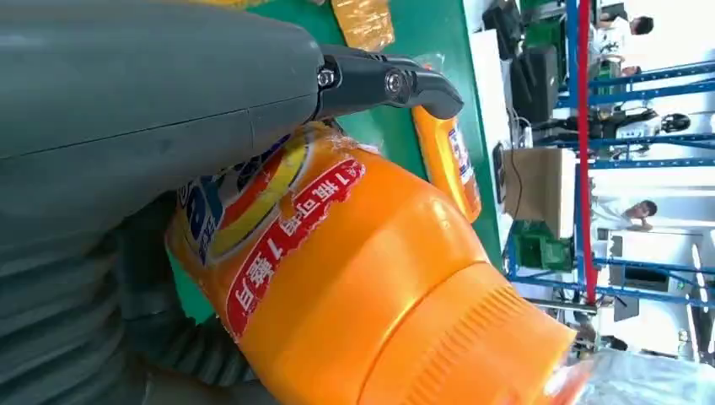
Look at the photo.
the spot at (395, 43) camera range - 21.0 inches
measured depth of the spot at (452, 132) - 22.7 inches
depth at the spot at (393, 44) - 20.8 inches
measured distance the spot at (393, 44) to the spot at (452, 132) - 6.4 inches
